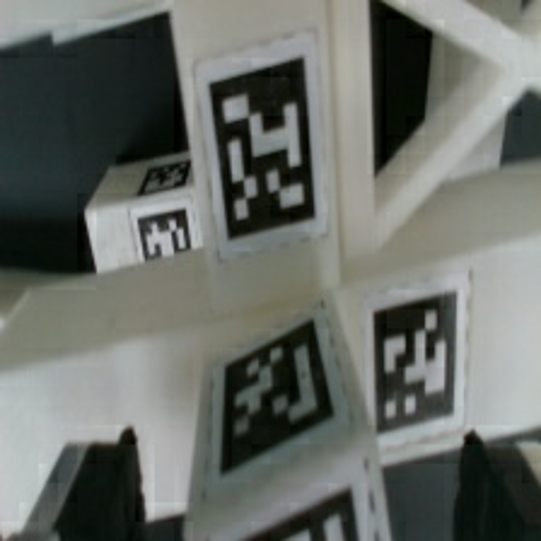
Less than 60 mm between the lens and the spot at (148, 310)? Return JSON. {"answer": false}
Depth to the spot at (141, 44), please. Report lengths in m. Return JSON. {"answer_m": 0.171}
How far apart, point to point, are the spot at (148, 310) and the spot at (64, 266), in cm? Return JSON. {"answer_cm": 11.7}
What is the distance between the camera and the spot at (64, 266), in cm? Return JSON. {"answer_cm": 19.4}
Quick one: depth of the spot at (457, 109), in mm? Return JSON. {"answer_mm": 98}
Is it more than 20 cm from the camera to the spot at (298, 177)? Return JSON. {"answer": false}
